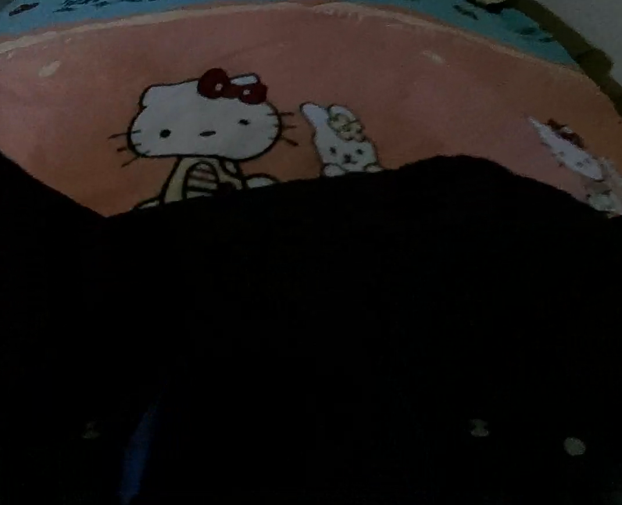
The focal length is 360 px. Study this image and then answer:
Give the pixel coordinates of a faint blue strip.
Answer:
(133, 461)

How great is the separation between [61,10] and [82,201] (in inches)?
22.74

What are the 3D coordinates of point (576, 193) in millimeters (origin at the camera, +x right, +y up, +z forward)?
(348, 79, 368)

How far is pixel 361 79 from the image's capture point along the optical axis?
0.39 metres

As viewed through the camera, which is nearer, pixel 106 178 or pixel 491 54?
pixel 106 178

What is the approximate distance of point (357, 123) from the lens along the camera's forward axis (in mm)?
337

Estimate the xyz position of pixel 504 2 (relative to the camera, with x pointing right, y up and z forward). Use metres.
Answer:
(0.615, 0.774, 0.784)

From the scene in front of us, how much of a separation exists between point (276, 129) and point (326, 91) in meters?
0.10

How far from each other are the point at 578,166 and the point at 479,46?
33.8 cm

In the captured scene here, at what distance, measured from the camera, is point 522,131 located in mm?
417

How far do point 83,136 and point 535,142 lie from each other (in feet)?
1.76

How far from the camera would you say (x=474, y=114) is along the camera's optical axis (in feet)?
1.32

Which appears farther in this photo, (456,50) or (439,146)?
(456,50)

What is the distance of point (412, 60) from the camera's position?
0.45 metres

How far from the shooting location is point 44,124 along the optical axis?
0.824 feet

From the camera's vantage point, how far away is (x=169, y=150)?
262mm

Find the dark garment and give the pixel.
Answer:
(288,314)

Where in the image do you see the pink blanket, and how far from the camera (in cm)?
(404, 65), 43.4 cm

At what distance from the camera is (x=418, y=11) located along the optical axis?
2.009 ft

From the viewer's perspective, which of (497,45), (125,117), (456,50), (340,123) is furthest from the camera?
(497,45)
